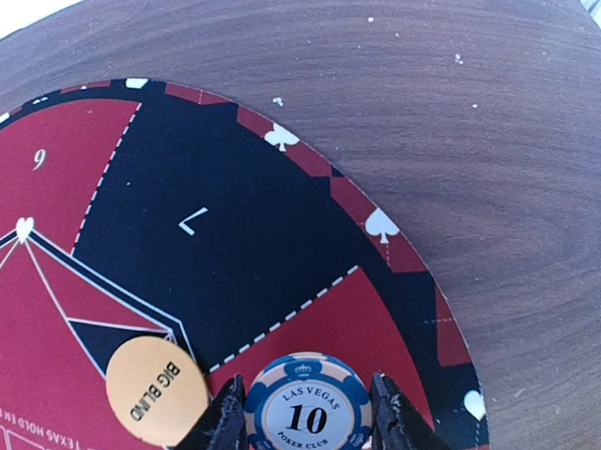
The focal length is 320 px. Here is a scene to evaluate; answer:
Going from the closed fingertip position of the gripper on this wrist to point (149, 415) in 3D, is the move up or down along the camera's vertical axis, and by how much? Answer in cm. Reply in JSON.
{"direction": "down", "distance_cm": 2.7}

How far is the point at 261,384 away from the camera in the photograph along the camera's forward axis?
3.35 inches

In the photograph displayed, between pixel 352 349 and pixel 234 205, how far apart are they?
3.00 inches

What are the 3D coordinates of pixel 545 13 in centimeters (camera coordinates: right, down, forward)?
(21.3, -18.6, 18.3)

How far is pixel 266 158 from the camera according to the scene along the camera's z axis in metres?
0.14

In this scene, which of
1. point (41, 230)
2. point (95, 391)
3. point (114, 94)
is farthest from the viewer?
point (114, 94)

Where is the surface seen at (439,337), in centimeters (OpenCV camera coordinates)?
(5.5, 4.8, 11.8)

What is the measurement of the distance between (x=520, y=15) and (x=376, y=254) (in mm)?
238

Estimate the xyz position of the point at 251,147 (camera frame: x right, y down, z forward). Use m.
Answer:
(-0.024, -0.034, 0.140)

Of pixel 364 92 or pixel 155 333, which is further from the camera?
pixel 364 92

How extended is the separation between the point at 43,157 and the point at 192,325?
13.8 centimetres

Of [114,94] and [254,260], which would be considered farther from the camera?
[114,94]

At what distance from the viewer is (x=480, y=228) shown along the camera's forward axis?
0.13m

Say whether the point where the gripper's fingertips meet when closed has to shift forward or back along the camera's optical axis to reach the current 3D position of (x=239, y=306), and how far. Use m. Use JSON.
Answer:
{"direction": "forward", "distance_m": 0.030}

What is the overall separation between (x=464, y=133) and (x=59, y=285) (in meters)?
0.22

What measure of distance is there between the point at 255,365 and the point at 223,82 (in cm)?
13.7

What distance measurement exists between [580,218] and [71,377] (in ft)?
0.92

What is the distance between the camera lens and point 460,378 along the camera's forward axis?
113 mm

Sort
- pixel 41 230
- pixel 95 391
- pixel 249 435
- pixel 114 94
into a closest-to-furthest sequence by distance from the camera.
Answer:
pixel 249 435
pixel 95 391
pixel 41 230
pixel 114 94

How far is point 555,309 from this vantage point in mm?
121

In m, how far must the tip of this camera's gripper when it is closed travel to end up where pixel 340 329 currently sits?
0.03

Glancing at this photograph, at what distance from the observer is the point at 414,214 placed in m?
0.14

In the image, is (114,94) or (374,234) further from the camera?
(114,94)

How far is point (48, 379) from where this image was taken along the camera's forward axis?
11.1 cm

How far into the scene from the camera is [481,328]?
0.12 metres

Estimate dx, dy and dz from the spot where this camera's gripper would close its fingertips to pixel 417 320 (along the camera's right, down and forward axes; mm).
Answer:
(44, -15, 28)

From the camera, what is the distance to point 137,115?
14.7 centimetres
